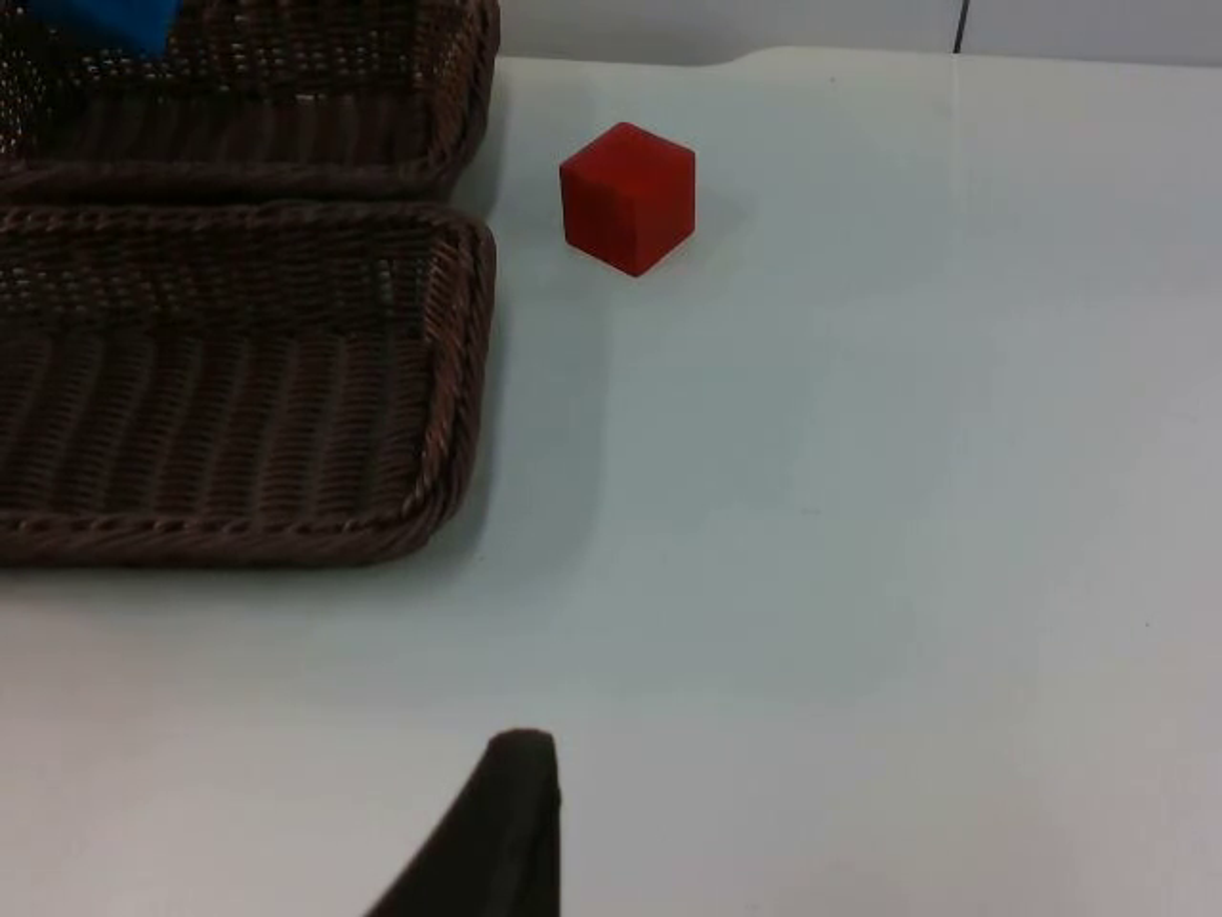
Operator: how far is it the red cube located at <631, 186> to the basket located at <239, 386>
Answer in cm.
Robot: 20.7 centimetres
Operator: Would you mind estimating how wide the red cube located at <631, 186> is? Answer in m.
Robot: 0.066 metres
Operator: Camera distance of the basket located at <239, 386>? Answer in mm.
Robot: 534 millimetres
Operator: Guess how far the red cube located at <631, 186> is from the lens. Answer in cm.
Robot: 56.2 centimetres
